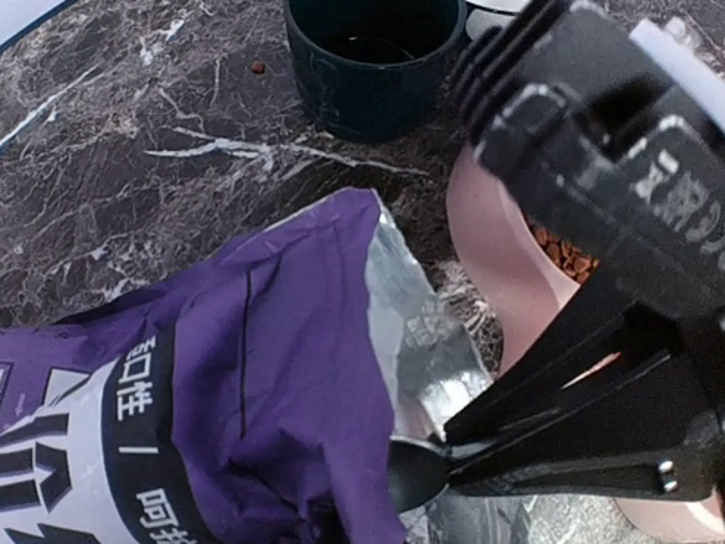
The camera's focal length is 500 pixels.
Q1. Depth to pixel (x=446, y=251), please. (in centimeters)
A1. That's 27.8 centimeters.

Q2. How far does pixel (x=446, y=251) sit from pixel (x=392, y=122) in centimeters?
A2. approx 7.7 centimeters

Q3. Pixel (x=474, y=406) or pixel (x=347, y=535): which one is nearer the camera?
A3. Pixel (x=347, y=535), by the look of it.

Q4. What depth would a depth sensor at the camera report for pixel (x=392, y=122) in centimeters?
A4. I'd say 26.4 centimeters.

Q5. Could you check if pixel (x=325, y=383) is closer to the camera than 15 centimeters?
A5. Yes

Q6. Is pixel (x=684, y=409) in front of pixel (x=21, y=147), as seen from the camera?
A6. Yes

